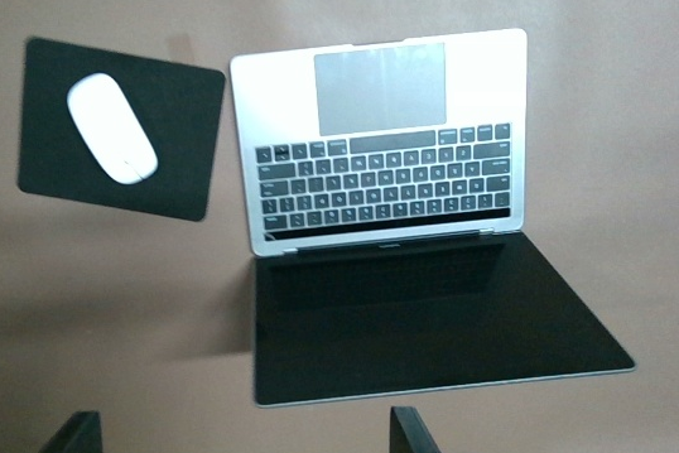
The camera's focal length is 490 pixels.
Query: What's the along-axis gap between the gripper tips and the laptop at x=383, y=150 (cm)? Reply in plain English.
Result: Along the gripper's pointing direction, the laptop at x=383, y=150 lies ahead of the fingertips by 36.8 centimetres.
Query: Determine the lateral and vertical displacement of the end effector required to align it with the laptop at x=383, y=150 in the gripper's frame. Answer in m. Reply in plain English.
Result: Aligning the claw with the laptop at x=383, y=150 in gripper coordinates takes 0.120 metres right and 0.120 metres up.
